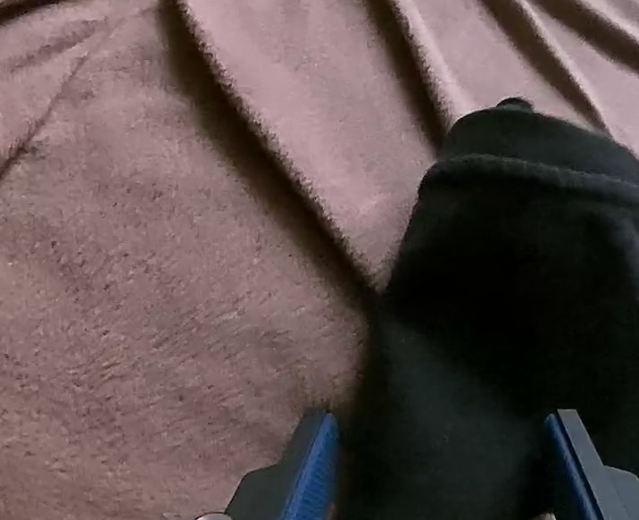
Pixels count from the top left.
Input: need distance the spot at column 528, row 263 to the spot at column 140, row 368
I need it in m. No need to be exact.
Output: 0.09 m.
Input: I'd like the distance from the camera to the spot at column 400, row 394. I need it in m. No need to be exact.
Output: 0.11 m.
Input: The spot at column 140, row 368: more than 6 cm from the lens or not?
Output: Yes.
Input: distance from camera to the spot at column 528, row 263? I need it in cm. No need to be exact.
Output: 12 cm.
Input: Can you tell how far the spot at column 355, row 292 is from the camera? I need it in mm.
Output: 137 mm.
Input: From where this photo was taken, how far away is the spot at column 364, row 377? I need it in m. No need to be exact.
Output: 0.13 m.
